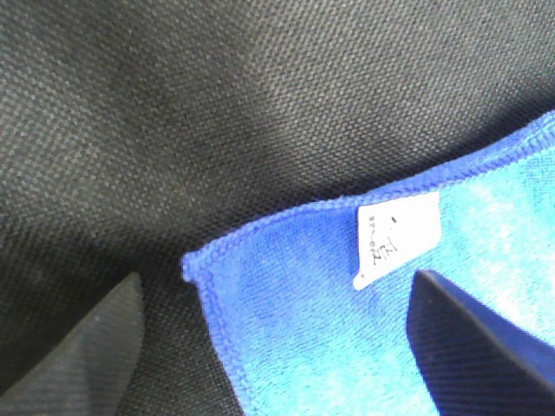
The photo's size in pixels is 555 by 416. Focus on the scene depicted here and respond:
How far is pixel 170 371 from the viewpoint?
0.123 m

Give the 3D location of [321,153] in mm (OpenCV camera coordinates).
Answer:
(13, -10, 126)

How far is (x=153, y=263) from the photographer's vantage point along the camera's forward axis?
11.7cm

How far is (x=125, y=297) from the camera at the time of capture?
106 millimetres

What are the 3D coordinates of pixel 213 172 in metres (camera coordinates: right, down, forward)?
(-0.017, -0.005, 0.119)

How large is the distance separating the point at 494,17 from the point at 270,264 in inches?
4.08

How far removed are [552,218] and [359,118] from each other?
7.9 cm

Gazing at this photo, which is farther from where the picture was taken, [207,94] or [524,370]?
[207,94]

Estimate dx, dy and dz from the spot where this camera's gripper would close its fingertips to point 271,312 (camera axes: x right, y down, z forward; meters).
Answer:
(-0.001, 0.004, 0.005)

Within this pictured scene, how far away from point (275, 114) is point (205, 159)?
23 mm

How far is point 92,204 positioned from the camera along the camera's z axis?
0.111 m

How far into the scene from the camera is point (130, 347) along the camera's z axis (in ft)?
0.362

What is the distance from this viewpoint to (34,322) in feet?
0.358

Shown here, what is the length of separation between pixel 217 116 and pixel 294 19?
0.034 m

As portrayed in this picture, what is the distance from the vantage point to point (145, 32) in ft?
0.358

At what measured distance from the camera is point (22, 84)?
0.339 feet

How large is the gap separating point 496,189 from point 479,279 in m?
0.030

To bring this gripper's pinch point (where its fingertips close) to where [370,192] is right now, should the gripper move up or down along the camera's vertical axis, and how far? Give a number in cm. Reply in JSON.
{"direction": "up", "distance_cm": 3.1}

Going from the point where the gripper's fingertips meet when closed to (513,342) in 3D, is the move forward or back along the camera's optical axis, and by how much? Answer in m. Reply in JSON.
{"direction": "back", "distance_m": 0.039}

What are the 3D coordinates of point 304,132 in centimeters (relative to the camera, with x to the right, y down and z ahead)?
(0.8, -1.6, 12.3)

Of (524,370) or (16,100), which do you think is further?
(16,100)

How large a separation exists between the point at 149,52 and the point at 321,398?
0.366ft

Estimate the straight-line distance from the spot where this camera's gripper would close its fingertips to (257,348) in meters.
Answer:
0.016

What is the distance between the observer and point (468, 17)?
133 mm
